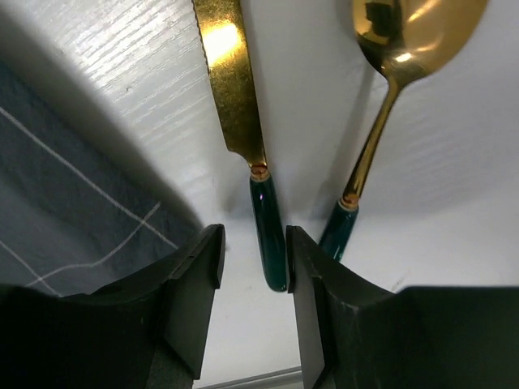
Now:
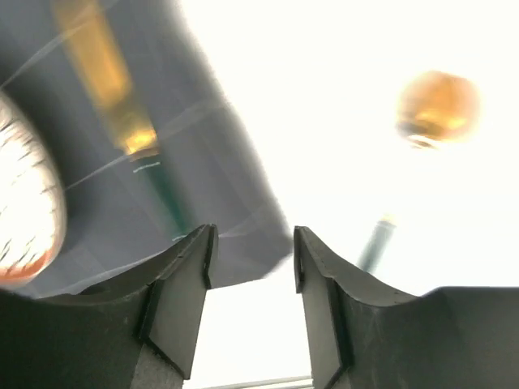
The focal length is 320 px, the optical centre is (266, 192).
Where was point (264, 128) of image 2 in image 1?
[114, 73]
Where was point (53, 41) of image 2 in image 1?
out of view
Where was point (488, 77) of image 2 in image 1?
out of view
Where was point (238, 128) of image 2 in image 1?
[65, 78]
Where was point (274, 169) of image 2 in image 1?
[156, 146]
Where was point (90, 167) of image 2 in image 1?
out of view
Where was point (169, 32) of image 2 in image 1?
out of view
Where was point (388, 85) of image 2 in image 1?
out of view
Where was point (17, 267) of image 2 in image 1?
out of view
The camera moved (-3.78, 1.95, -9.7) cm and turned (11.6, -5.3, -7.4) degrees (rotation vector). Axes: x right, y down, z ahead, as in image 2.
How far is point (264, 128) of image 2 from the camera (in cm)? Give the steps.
Same point in image 1: (114, 73)
Lens distortion: small
Without the rotation = (114, 73) rotated by (-11.6, 5.3, 7.4) degrees = (167, 130)
Disparity in x = 167 - 264 = -97 px
Pixels from centre = 167 - 266 = -99 px
Depth = (focal length × move right - pixels from centre × move ahead) / disparity = (320 × (-3.78) - (-99) × (-9.7)) / (-97) = (-1209.6 - 960.3) / (-97) = -2169.9 / (-97) = 22.4 cm
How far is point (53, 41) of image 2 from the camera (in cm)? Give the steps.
Same point in image 1: out of view, so can't triangulate
Depth by eye ≈ 21.4 cm
